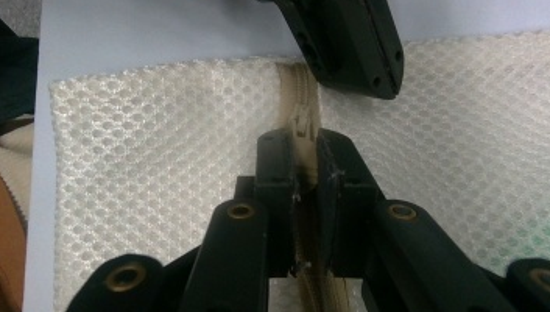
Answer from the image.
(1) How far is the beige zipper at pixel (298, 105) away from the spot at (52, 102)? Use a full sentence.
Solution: The 3D distance between the beige zipper at pixel (298, 105) and the spot at (52, 102) comes to 0.092 m.
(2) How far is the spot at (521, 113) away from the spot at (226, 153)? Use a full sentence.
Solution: The 3D distance between the spot at (521, 113) and the spot at (226, 153) comes to 0.103 m.
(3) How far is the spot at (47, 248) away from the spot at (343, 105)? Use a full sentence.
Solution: The 3D distance between the spot at (47, 248) and the spot at (343, 105) comes to 0.113 m.
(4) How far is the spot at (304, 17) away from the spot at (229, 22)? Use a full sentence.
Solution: The 3D distance between the spot at (304, 17) and the spot at (229, 22) comes to 0.052 m.
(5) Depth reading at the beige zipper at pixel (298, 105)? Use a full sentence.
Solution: Looking through the camera, the beige zipper at pixel (298, 105) is about 0.103 m away.
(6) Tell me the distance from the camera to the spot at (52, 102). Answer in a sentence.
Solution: The camera's distance to the spot at (52, 102) comes out to 0.122 m.
